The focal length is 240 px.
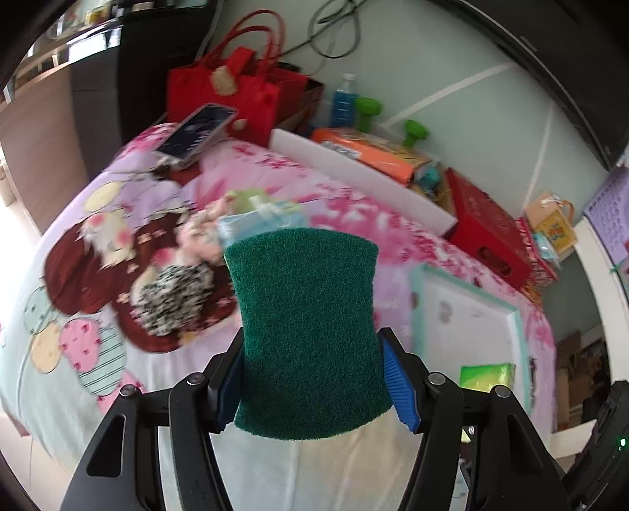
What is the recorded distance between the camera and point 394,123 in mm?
581

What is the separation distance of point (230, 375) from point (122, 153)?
48.1 centimetres

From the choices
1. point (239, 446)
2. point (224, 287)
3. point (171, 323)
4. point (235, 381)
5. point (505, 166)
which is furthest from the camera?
point (505, 166)

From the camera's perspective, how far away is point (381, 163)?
41.6 cm

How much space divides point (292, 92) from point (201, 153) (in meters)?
0.22

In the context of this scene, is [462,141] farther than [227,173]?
Yes

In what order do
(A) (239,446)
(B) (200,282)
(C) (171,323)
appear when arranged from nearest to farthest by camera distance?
(A) (239,446), (C) (171,323), (B) (200,282)

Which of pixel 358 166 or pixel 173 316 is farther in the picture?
pixel 358 166

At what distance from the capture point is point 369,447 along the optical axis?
201mm

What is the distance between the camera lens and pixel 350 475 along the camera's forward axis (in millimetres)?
179

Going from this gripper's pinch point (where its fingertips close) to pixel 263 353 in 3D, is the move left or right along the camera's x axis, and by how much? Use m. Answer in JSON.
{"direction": "left", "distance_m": 0.020}

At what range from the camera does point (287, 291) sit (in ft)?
0.34

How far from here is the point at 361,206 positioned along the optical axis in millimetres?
398

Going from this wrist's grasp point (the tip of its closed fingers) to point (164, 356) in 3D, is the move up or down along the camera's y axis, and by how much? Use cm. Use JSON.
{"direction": "down", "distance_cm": 4.9}

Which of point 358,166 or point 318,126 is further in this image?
point 318,126

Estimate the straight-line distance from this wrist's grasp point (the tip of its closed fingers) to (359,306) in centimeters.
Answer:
3.6

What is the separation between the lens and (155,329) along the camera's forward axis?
197 millimetres

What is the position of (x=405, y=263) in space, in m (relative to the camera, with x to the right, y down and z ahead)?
(0.144, -0.011, 0.360)

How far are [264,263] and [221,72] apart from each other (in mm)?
483

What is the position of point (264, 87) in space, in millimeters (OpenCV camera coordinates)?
(-92, -345, 351)

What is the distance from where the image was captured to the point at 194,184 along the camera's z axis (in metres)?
0.31

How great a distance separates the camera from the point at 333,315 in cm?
10.4

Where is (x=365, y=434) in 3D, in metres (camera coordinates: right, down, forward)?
(0.055, 0.172, 0.208)

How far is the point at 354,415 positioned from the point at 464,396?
0.161 feet

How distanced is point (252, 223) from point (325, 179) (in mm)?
224

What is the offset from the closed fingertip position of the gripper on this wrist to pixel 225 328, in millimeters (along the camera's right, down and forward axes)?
(-88, 23, 97)

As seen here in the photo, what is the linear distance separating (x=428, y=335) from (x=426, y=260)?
0.14 m
